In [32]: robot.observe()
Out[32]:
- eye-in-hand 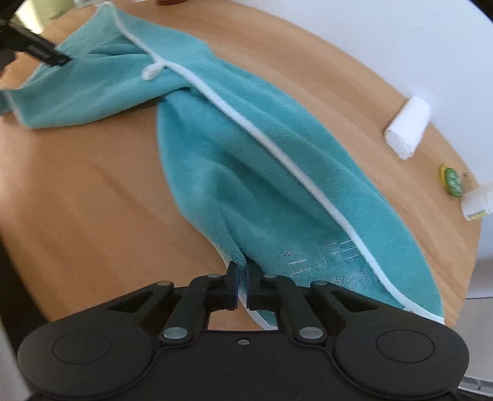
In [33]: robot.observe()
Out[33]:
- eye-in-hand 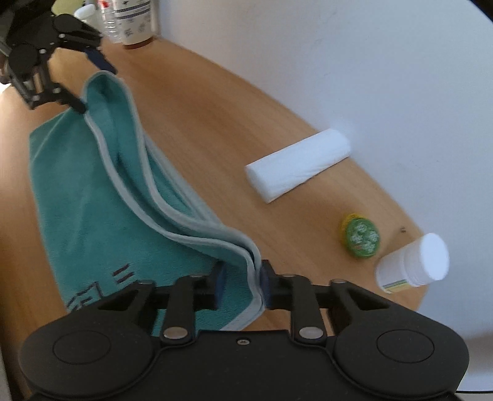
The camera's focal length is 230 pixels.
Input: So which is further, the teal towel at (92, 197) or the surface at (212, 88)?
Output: The surface at (212, 88)
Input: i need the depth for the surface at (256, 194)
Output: Around 21.6 cm
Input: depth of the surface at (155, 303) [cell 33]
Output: Around 8.2 cm
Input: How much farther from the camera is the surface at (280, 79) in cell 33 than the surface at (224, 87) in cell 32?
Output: 7.8 cm
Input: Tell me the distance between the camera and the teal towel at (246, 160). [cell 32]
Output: Around 17.0 cm
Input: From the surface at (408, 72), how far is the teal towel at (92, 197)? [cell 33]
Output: Around 32.6 cm
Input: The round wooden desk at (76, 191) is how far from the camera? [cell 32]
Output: Around 19.5 cm
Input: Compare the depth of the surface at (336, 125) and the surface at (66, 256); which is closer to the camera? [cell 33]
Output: The surface at (66, 256)
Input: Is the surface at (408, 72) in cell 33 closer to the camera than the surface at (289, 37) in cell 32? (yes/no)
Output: Yes
